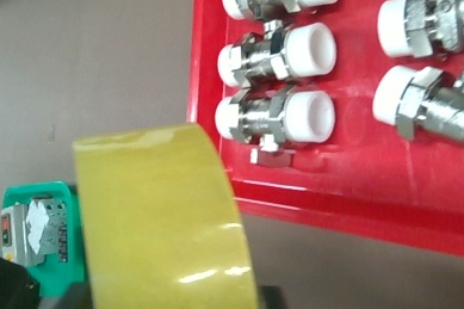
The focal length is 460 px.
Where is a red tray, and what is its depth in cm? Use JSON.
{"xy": [369, 183], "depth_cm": 35.8}
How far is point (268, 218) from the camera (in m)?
0.43
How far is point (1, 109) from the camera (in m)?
0.93
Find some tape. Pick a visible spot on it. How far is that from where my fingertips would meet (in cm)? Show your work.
Where the fingertips would meet: at (176, 308), depth: about 16.4 cm
Tape: at (173, 286), depth: about 13.4 cm
Ahead = object depth - fingertip depth = 13.4 - 16.4 = -3.0 cm
Right of the fingertips: about 0.1 cm
Down from the fingertips: about -1.7 cm
Distance = sqrt(ahead^2 + right^2 + down^2) = sqrt((-3.0)^2 + 0.1^2 + (-1.7)^2) = 3.4 cm
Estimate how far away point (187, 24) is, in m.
0.53
